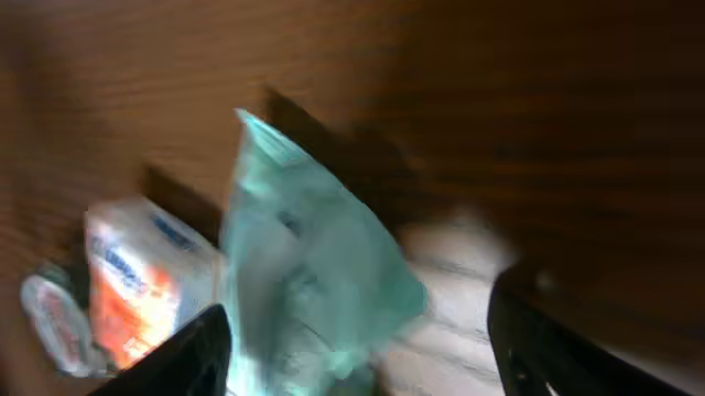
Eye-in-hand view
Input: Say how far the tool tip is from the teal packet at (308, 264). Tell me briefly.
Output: Straight-line range from the fingertips to the teal packet at (308, 264): 0.025 metres.
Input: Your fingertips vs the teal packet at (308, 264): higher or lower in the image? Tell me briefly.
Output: The fingertips are lower in the image.
